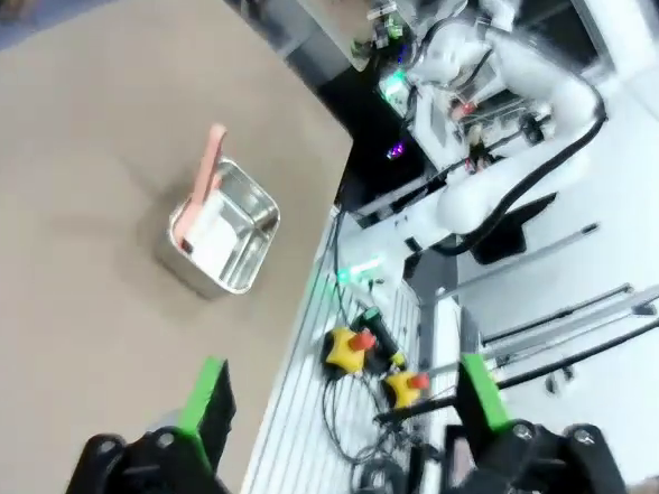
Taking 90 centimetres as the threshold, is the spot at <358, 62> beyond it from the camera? Yes.
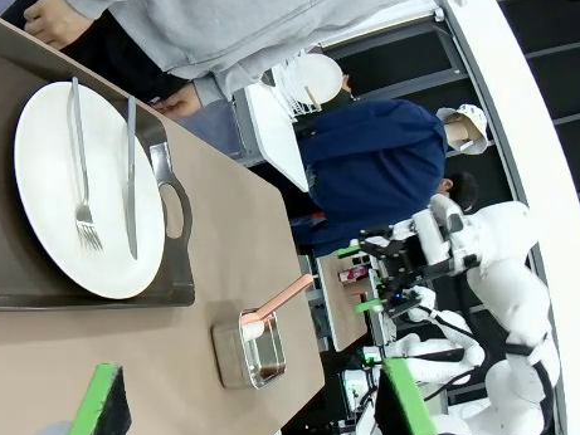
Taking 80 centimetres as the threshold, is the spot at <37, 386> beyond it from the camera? No.
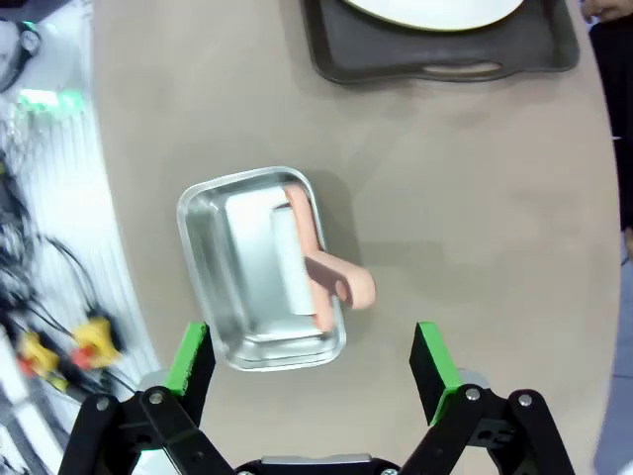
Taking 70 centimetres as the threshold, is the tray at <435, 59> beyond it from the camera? No.
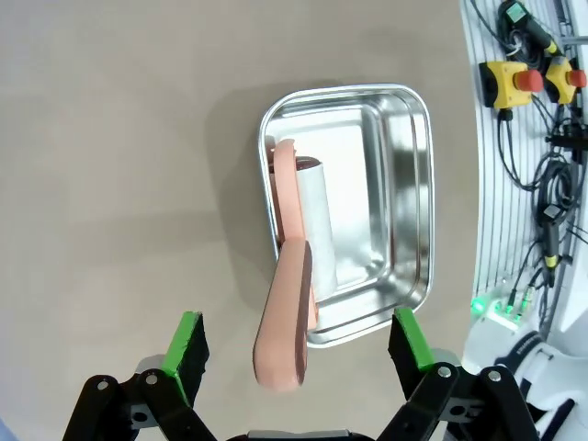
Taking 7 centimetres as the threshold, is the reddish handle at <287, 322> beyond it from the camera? Yes.
